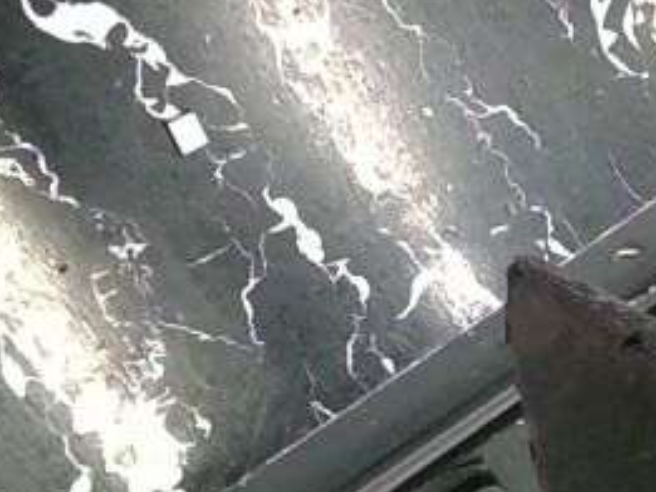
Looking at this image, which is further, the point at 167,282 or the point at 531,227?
the point at 531,227

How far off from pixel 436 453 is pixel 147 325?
130mm

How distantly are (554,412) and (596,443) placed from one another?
14mm

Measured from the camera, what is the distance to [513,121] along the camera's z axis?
0.374 m

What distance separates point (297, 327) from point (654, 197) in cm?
15.0

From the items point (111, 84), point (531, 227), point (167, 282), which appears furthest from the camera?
point (531, 227)

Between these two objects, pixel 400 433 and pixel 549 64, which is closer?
pixel 549 64

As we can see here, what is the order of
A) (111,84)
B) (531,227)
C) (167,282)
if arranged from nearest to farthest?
(111,84)
(167,282)
(531,227)

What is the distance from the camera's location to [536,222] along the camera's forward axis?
0.386 metres

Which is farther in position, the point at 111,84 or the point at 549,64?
the point at 549,64

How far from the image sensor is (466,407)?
16.08 inches

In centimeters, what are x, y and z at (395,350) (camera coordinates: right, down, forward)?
(2.5, 3.9, 38.2)

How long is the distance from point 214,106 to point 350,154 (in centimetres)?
5.3

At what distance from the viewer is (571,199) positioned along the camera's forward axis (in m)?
0.388

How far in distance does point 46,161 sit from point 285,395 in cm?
12.5

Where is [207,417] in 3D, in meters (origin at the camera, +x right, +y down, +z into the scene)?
(-0.045, 0.063, 0.369)

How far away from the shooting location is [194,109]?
1.120 ft

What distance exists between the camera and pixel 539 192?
15.10 inches

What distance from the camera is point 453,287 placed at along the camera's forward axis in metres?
0.383

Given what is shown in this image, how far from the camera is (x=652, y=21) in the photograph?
0.380 metres

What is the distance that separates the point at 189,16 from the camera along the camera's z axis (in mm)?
333

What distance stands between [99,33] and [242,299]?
0.109 metres

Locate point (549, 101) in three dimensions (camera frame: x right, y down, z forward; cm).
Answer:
(8.3, -5.5, 37.6)
